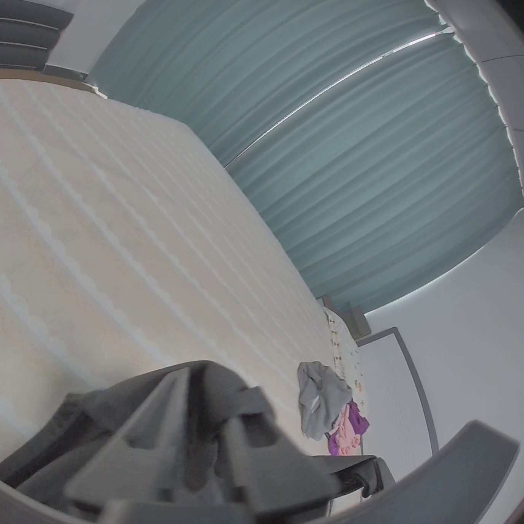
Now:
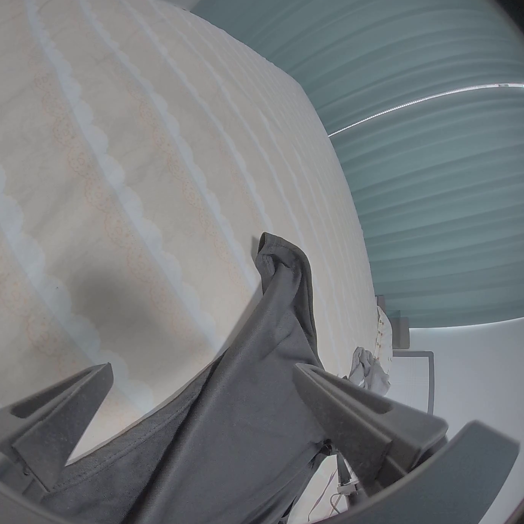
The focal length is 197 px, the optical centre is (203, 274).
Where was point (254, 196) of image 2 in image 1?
[60, 260]
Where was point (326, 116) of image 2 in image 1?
[221, 147]
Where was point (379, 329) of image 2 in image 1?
[331, 329]
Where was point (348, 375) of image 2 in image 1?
[296, 399]
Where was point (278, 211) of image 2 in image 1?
[103, 265]
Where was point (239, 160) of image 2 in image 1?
[42, 227]
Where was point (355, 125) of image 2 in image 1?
[249, 148]
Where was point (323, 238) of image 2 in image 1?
[199, 271]
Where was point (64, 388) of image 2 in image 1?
on the gripper
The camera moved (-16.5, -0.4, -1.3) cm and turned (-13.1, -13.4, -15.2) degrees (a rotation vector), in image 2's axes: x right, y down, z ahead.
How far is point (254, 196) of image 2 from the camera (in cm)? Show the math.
Same point in image 1: (60, 260)
Lens distortion: too large to triangulate
Depth ≈ 23.1 cm
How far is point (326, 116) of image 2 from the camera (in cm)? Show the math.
Same point in image 1: (221, 147)
Lens distortion: too large to triangulate
Depth ≈ 94.6 cm
